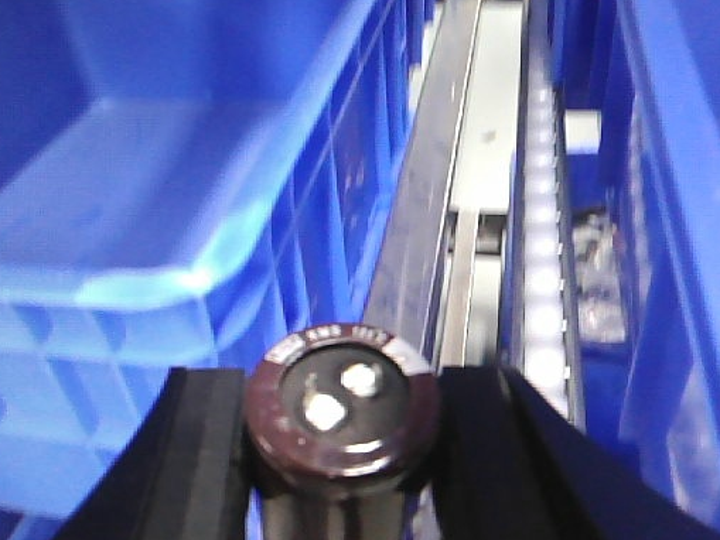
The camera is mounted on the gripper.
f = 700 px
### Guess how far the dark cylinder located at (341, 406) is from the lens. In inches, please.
Roughly 3.8 inches

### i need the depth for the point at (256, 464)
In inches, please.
Roughly 3.7 inches

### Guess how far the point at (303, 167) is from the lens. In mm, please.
Roughly 275 millimetres

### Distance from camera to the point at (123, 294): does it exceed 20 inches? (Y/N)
N

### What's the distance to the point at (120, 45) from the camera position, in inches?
Roughly 24.6 inches

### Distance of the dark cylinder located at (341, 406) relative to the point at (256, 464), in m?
Roughly 0.014 metres

